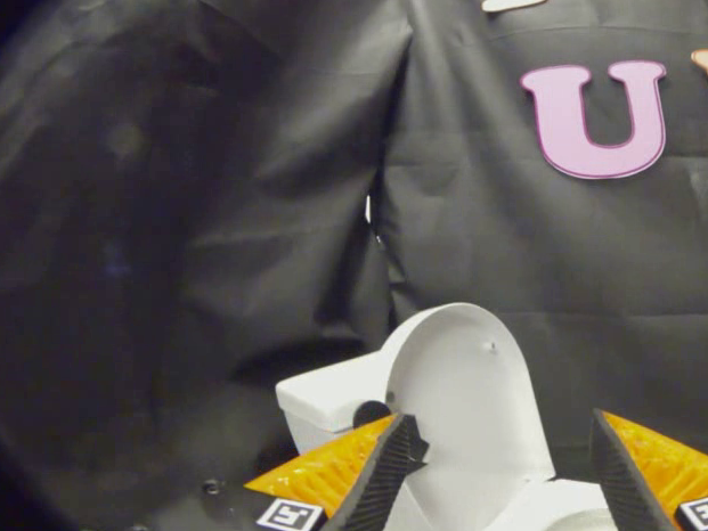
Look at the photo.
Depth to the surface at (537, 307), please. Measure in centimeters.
~69.5 centimeters

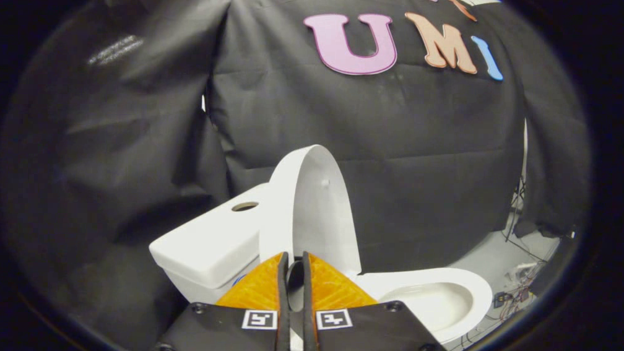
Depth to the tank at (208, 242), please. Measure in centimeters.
~18.6 centimeters

